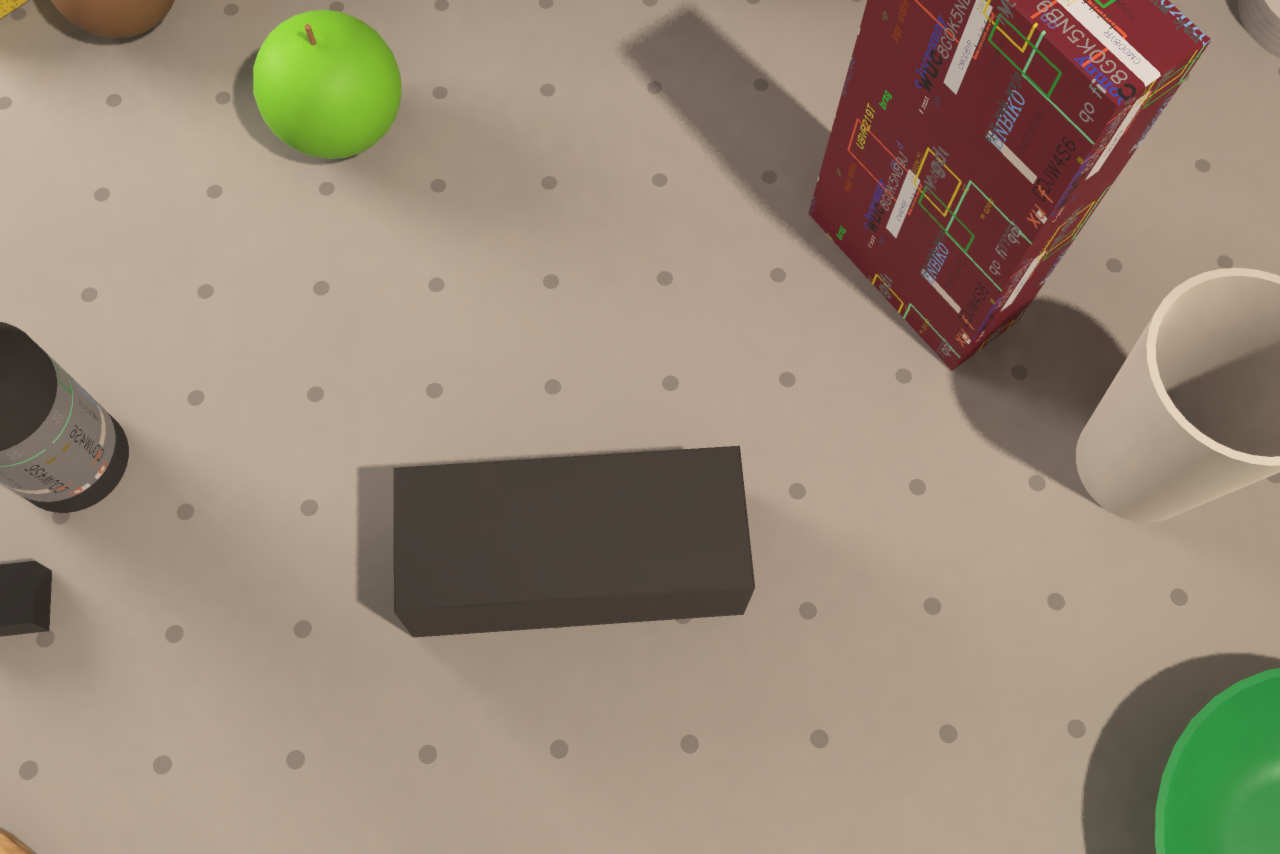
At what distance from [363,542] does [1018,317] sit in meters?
0.28

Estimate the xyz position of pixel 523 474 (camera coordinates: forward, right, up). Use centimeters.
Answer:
(45.7, -4.2, -1.7)

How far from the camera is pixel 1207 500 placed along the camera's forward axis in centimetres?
46.2

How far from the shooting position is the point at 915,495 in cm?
50.5

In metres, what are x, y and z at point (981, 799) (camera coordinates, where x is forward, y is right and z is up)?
(0.464, 0.126, -0.137)

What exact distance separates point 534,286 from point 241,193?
0.14m

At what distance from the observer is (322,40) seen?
1.673 ft

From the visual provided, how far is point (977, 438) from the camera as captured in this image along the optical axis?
1.687 feet

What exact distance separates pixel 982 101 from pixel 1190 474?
148 millimetres

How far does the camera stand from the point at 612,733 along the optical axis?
47.0 centimetres

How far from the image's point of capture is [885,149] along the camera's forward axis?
1.526ft

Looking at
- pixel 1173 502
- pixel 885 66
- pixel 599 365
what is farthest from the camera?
pixel 599 365

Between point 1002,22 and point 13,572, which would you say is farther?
point 13,572

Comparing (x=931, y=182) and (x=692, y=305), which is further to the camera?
(x=692, y=305)

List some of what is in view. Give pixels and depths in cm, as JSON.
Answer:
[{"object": "cup", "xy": [1206, 385], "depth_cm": 48.6}]

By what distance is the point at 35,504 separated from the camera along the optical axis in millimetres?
491

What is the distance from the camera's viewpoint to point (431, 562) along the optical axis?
445mm

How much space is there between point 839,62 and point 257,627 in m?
0.35
